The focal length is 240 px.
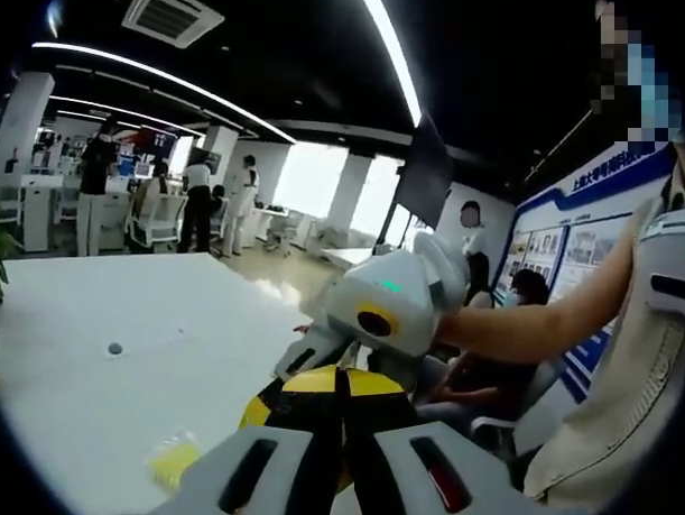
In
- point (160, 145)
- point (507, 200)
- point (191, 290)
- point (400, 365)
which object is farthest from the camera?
point (507, 200)

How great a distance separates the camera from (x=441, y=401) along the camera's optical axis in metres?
0.942

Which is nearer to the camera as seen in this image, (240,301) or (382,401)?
(382,401)

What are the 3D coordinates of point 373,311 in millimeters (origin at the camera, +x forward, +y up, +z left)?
(130, -30, -18)

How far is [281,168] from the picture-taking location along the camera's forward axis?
5.685 m

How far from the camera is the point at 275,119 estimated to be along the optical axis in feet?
15.233

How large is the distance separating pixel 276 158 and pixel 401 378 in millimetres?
6474

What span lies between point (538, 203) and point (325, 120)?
4.143 metres

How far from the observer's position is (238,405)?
0.394m

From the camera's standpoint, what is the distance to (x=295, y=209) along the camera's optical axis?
5.491 metres

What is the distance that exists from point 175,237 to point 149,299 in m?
2.053

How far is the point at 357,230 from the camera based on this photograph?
4997 mm

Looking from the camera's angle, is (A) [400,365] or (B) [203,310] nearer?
(A) [400,365]

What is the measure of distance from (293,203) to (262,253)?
5.625 ft

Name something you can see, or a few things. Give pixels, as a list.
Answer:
- white table (79, 379)
- bare forearm (527, 323)

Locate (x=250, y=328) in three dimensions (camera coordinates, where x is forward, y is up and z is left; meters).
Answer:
(0.697, -0.226, 0.294)

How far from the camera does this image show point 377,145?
4.716 meters

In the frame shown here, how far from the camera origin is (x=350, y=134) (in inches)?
162.62
